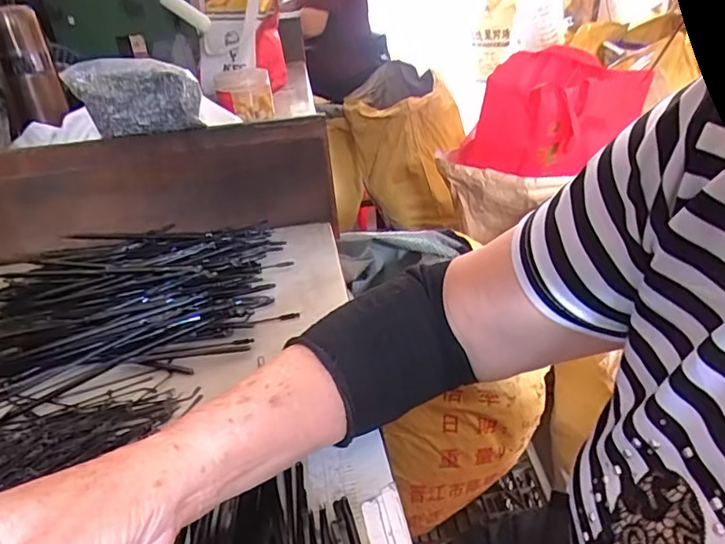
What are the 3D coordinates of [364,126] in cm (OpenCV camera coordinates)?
(0.6, -43.4, 161.0)

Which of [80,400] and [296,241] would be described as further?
[296,241]

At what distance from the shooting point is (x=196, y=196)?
1.941ft

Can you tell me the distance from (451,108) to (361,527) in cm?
153.6

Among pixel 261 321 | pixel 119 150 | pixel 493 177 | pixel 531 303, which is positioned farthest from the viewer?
pixel 493 177

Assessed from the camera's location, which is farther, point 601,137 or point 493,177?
point 493,177

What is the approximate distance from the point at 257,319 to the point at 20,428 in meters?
0.182

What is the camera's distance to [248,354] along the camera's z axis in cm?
42.0

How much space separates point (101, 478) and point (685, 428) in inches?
9.48

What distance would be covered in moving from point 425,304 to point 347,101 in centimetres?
154.6

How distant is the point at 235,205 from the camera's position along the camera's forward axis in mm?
604

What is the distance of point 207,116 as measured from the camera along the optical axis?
2.382 ft

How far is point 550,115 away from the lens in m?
0.994

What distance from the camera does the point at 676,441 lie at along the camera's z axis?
0.753 feet

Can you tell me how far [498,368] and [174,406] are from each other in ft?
0.739

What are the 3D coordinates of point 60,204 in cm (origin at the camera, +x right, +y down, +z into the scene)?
(-31.5, -7.1, 56.4)

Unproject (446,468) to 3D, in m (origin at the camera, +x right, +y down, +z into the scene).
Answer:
(0.112, 0.262, 0.724)

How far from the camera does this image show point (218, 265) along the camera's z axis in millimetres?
488

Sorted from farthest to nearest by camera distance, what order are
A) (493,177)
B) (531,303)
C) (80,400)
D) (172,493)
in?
1. (493,177)
2. (80,400)
3. (531,303)
4. (172,493)

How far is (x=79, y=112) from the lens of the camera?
2.193ft

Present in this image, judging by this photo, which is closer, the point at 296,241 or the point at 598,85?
the point at 296,241

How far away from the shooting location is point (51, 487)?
0.701 ft

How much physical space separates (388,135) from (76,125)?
3.425 ft
